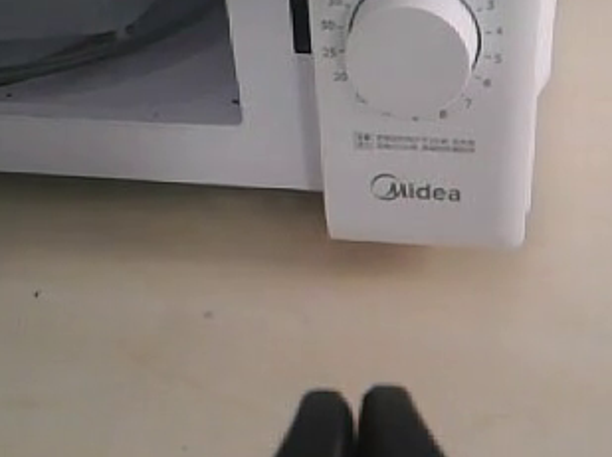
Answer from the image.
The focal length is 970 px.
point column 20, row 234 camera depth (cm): 46.4
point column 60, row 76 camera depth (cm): 47.4
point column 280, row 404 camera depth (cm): 36.2
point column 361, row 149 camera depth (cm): 37.4
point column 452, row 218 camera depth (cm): 38.7
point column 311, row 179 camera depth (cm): 42.0
